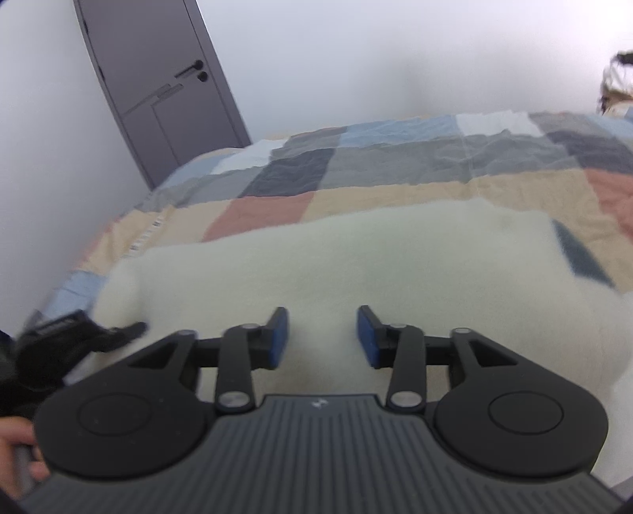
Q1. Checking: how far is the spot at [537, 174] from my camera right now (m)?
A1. 0.326

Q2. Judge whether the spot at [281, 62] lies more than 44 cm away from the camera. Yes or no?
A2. Yes

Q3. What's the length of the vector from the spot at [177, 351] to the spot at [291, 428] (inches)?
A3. 1.8

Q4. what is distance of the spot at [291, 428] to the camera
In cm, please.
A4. 4.9

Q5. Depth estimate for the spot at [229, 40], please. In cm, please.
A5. 98.5

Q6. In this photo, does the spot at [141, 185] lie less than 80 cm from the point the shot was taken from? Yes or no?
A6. No

